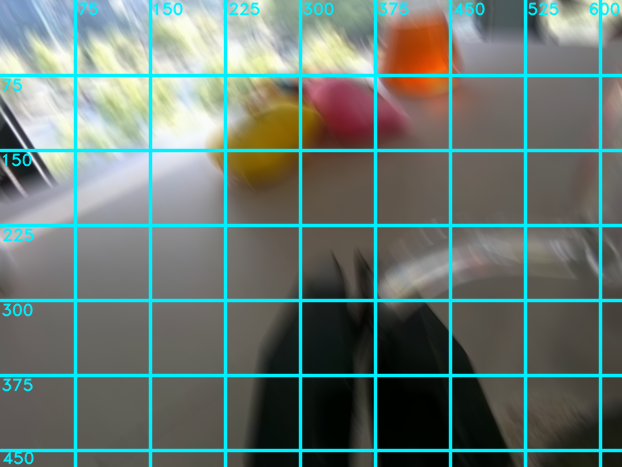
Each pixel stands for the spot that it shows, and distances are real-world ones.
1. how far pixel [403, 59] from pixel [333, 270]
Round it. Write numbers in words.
forty-three centimetres
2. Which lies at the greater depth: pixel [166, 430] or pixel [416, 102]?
pixel [416, 102]
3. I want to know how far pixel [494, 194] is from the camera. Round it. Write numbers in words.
twenty-seven centimetres
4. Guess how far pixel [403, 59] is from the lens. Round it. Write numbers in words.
forty-four centimetres
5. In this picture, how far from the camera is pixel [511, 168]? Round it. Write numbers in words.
twenty-nine centimetres
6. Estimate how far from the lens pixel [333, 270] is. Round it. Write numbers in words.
eight centimetres
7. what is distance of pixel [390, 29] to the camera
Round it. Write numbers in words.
forty-four centimetres
